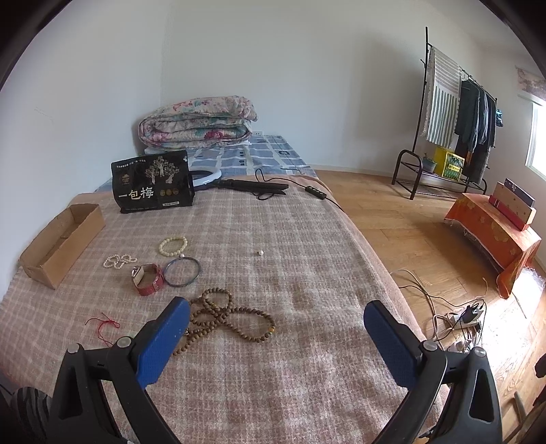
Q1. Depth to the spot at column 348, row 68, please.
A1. 1280mm

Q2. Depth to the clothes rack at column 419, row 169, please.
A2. 1362mm

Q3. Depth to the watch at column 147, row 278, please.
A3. 314mm

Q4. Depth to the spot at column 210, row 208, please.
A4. 513mm

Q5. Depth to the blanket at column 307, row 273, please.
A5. 352mm

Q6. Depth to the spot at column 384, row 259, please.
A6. 884mm

